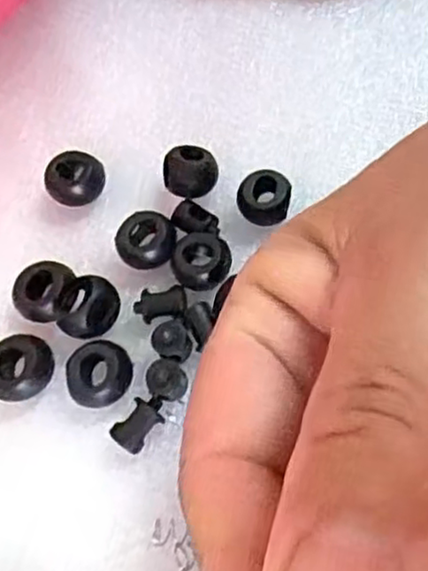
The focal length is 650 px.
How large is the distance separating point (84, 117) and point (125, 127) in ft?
0.050

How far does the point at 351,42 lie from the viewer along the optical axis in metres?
0.230

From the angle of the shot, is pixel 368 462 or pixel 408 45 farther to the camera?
pixel 408 45

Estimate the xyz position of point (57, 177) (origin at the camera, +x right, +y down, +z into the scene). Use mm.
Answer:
(-49, -35, 216)

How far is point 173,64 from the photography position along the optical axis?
0.239 meters

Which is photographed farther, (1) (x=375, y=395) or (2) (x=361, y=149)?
(2) (x=361, y=149)

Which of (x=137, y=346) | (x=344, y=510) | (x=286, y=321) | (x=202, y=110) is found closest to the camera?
(x=344, y=510)

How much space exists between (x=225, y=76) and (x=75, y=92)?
0.177 ft

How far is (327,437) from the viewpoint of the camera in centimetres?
8.9

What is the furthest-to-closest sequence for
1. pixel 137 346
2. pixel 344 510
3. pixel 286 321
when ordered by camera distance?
pixel 137 346
pixel 286 321
pixel 344 510

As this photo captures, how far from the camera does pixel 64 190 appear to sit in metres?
0.216

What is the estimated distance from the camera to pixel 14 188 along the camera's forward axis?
0.232 m

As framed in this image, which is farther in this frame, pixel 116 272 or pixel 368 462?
pixel 116 272

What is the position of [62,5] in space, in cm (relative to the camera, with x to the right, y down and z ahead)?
(-5.8, -10.9, 25.4)

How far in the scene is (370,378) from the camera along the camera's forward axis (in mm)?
89

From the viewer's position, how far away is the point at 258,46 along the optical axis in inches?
9.23

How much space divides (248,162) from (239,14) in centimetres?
6.4

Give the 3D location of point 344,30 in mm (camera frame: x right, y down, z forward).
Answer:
(48, -96, 233)

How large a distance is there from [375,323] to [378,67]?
0.530ft

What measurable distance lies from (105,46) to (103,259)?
3.34 inches

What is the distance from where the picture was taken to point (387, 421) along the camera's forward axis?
85 mm

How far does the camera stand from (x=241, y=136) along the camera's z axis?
0.735ft
